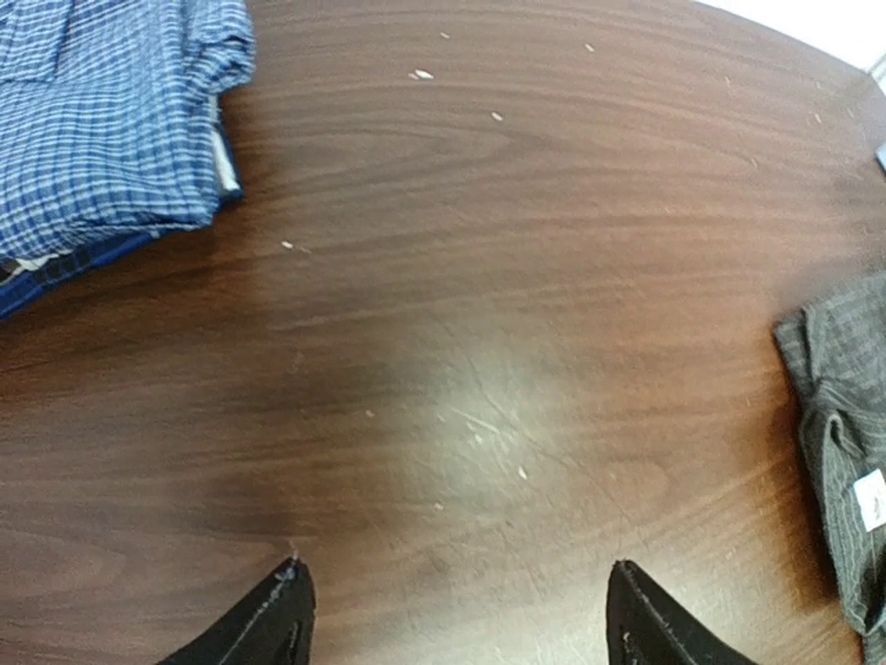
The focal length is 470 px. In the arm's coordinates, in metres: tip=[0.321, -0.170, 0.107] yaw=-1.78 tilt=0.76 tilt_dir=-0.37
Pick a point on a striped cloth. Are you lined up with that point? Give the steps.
Striped cloth: pixel (832, 342)
Going straight down, the gripper lands at: (422, 544)
Offset right in the image: about 0.266 m
Offset up in the image: about 0.102 m
Image right, in the arm's axes = (cos(yaw), sin(yaw)) = (cos(-1.78), sin(-1.78)) = (-0.208, -0.978)
Image up, in the arm's axes = (-sin(yaw), cos(yaw)) = (0.978, -0.208)
Move = offset right * image right + offset up * image up = 0.266 * (-0.208, -0.978) + 0.102 * (0.978, -0.208) = (0.044, -0.281) m
Goal = tip + move = (0.321, -0.170) + (0.044, -0.281) = (0.365, -0.451) m
Length of the move = sqrt(0.044^2 + (-0.281)^2) = 0.284 m
Lined up (within 0.02 m)? 0.284 >= 0.02, so no
